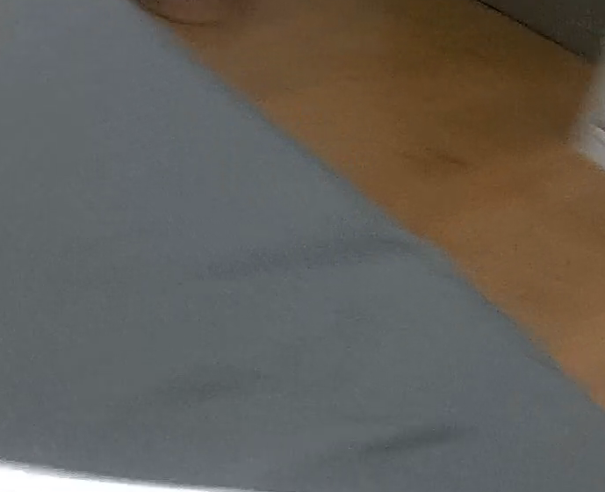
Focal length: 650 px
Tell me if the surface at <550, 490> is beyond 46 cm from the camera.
no
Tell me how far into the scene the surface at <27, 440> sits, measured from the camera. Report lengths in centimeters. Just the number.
21.0
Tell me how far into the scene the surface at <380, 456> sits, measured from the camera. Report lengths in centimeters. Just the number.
22.6
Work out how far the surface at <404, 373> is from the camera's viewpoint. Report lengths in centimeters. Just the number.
25.6
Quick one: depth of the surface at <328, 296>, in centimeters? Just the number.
28.3
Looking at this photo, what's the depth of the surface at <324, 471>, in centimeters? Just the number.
21.9
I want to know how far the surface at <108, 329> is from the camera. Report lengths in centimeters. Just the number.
25.5
